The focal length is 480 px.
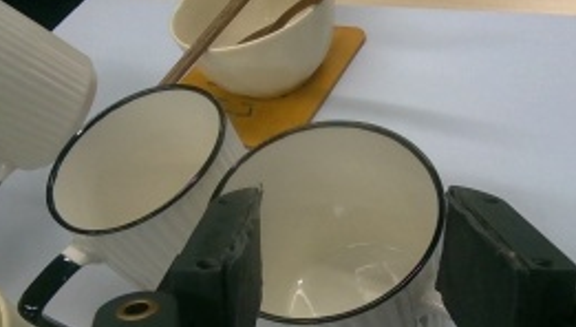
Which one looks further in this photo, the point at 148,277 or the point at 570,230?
the point at 570,230

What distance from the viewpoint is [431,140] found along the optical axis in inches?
11.84

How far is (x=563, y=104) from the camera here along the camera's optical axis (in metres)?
0.289

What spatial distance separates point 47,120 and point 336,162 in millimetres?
179

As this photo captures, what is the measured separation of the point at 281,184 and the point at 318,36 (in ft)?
0.500

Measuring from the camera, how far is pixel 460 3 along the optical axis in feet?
1.387

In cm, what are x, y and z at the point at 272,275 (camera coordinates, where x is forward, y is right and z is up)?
(23.7, -0.7, -5.6)

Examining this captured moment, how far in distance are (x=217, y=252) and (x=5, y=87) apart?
240 millimetres

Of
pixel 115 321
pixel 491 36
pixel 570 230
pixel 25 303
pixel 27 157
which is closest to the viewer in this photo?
pixel 115 321

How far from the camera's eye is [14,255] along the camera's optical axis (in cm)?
34.4

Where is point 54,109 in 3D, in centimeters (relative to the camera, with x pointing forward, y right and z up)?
(28.5, -13.5, 3.1)

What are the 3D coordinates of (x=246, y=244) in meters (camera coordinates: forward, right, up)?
(0.086, -0.007, -0.015)

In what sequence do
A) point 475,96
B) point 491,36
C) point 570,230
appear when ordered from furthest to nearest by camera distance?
point 491,36, point 475,96, point 570,230

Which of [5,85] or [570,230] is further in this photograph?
[5,85]

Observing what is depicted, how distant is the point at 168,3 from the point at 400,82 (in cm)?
30.9

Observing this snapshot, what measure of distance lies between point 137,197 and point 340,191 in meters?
0.116

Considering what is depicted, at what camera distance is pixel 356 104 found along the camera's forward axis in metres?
0.342

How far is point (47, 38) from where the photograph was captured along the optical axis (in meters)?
0.284

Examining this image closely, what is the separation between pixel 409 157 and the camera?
0.178m

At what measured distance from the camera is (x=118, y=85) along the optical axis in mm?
456

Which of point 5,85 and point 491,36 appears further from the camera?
point 491,36

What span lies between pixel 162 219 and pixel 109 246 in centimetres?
2.6

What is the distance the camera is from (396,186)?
7.87 inches
